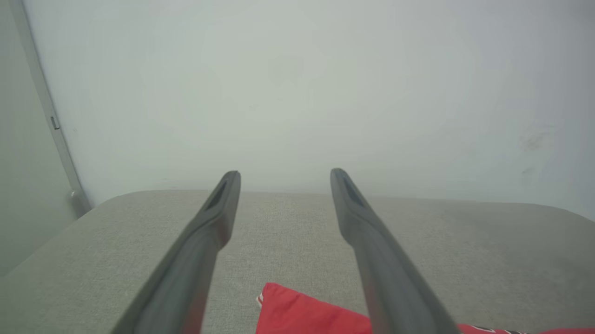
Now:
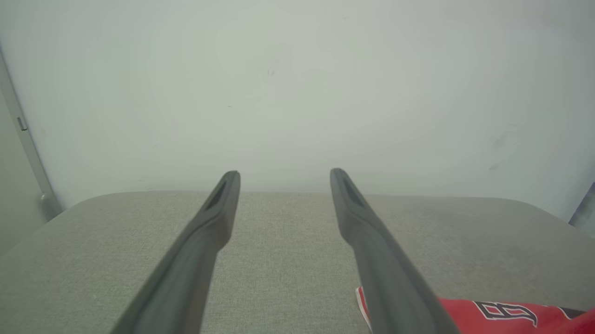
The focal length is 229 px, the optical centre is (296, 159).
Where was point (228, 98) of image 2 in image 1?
[252, 98]
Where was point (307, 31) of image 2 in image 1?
[333, 30]
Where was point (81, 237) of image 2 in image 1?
[112, 234]
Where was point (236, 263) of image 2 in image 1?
[265, 265]
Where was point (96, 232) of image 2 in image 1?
[126, 229]
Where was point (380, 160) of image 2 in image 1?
[406, 162]
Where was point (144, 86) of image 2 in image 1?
[171, 86]
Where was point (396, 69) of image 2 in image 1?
[425, 67]
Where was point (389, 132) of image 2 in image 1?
[416, 133]
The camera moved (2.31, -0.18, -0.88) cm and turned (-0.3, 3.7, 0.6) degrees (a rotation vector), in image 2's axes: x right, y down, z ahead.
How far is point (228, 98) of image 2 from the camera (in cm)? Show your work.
Same point in image 1: (252, 98)
Lens distortion: small
Corrected for the turn = (252, 98) rotated by (0.3, -3.7, -0.6) degrees = (236, 96)
Shift in x = 236 - 228 = 8 px, too small to triangulate
Estimated depth ≈ 61.0 cm
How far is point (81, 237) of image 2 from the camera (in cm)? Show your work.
Same point in image 1: (112, 234)
Lens distortion: too large to triangulate
Estimated depth ≈ 35.6 cm
